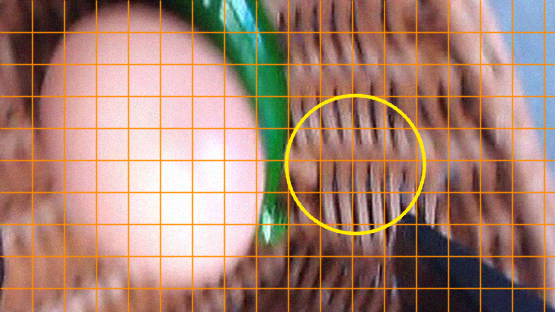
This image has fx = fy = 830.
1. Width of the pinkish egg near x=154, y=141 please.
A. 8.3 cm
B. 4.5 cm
B.
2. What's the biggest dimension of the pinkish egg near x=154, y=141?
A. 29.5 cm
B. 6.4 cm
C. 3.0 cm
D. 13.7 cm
B.
